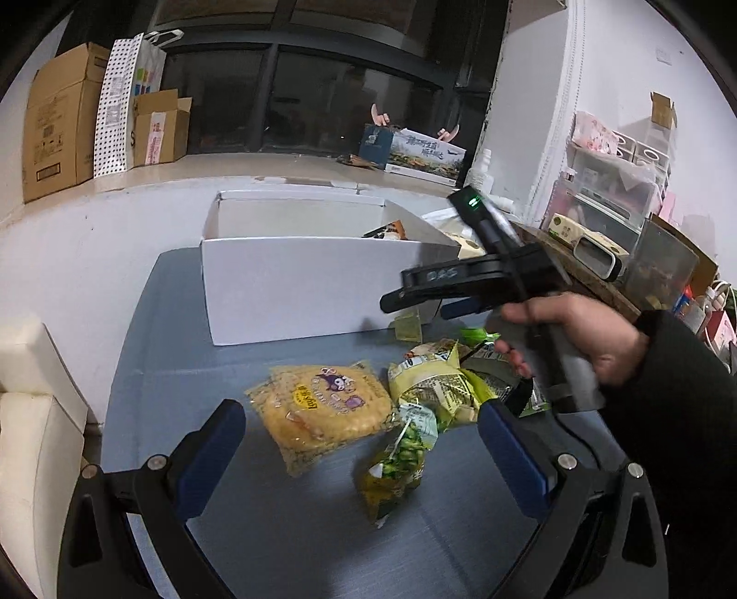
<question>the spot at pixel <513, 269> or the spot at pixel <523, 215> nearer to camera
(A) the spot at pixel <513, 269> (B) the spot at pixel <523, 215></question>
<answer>A</answer>
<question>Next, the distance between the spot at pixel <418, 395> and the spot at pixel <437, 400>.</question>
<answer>0.6 inches</answer>
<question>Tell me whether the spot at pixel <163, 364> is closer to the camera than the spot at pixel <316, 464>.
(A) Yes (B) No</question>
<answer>B</answer>
